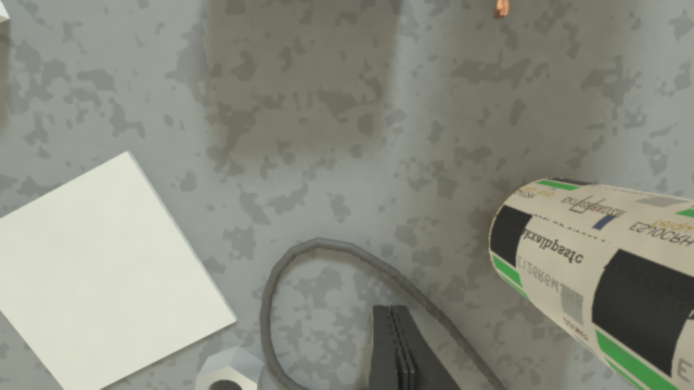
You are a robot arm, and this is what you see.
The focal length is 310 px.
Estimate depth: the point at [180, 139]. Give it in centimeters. about 12.8 centimeters
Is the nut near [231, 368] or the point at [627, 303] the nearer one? the point at [627, 303]
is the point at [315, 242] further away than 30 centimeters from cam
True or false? false
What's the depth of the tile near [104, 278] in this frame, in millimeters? about 135 millimeters
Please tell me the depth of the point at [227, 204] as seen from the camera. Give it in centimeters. about 13.4 centimeters
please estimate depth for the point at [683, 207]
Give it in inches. about 3.1 inches
